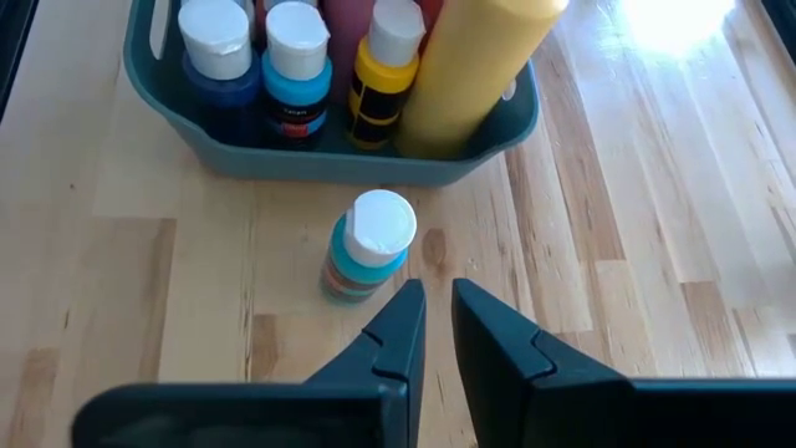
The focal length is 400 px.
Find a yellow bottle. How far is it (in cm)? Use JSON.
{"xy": [490, 31], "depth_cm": 16.8}
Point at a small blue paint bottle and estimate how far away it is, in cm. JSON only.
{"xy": [374, 230], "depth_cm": 15.3}
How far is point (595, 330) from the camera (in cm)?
27.5
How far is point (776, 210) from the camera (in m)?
0.37
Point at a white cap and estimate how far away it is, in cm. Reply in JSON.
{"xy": [214, 20], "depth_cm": 16.4}
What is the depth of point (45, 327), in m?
0.20
